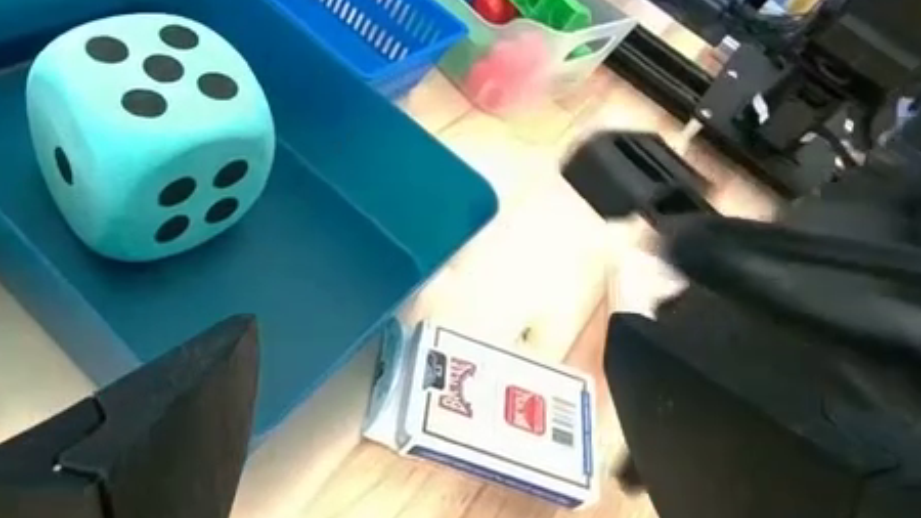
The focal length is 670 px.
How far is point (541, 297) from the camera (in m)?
0.386
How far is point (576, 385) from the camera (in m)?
0.327
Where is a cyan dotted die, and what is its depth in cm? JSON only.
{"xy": [148, 109], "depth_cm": 25.2}
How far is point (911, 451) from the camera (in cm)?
6.2
